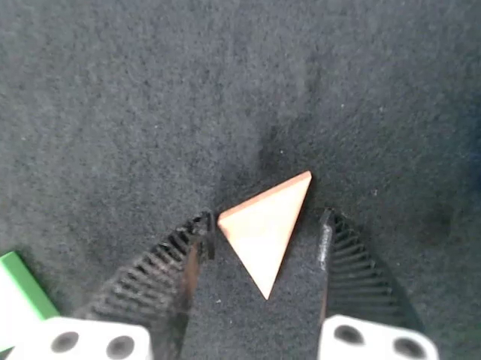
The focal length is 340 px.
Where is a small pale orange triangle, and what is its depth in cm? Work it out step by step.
Position in the image: (264, 229)
Opposite edges: (224, 212), (290, 236)
Apparent size = √((290 - 224)² + (236 - 212)²) = 70 px
Physical size ≈ 2.5 cm
Depth = focal length · physical size / apparent size = 340 · 2.5 / 70 = 12.1 cm
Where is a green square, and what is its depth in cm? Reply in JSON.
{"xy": [19, 301], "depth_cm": 13.9}
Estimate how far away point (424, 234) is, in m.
0.121
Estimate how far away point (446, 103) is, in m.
0.106
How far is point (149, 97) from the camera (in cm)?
11.5
